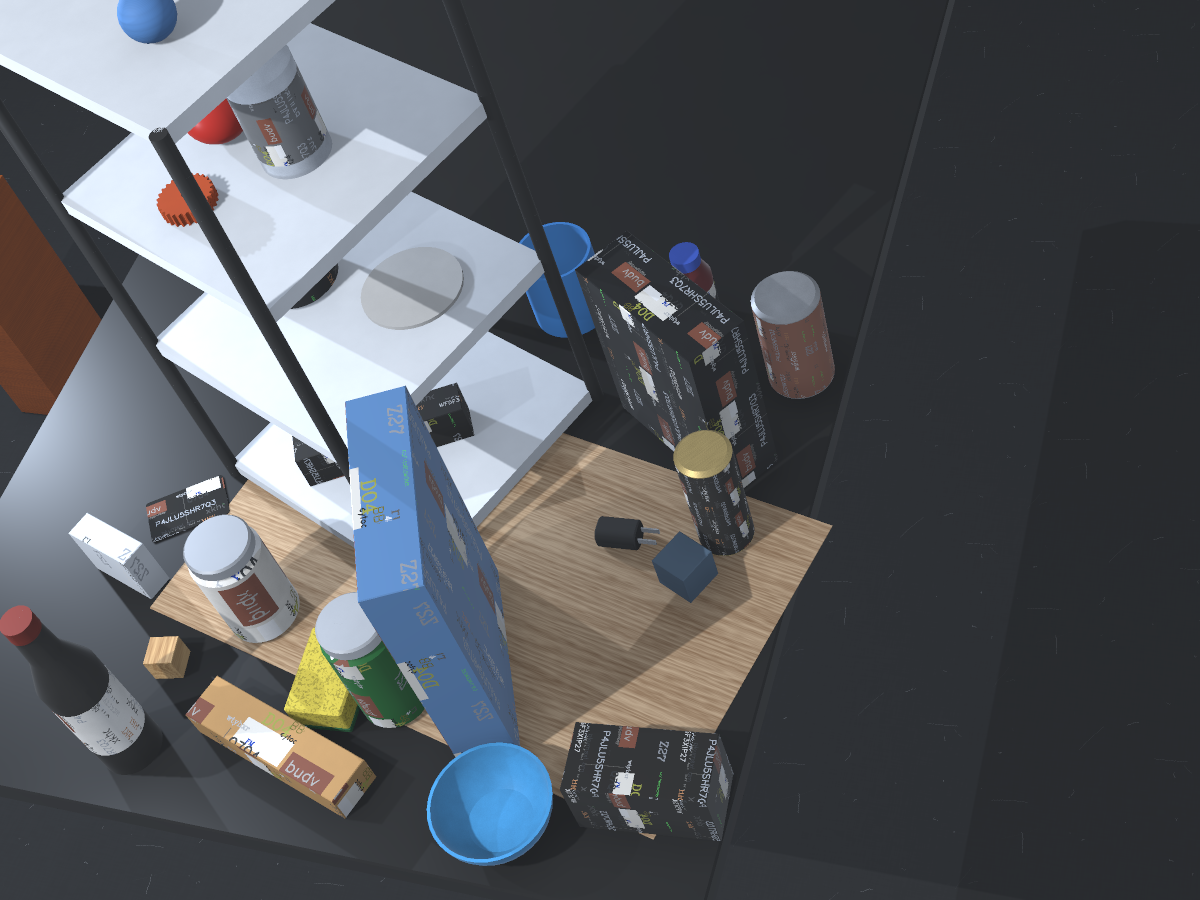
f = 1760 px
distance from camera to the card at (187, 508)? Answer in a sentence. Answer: From the viewpoint of this photo, the card at (187, 508) is 183 cm away.
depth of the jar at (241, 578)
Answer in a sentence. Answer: The jar at (241, 578) appears at a camera distance of 162 cm.
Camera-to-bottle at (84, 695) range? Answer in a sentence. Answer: The camera sees the bottle at (84, 695) at a depth of 155 cm.
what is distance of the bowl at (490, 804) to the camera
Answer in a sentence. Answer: Measured from the camera, the bowl at (490, 804) is 154 cm away.
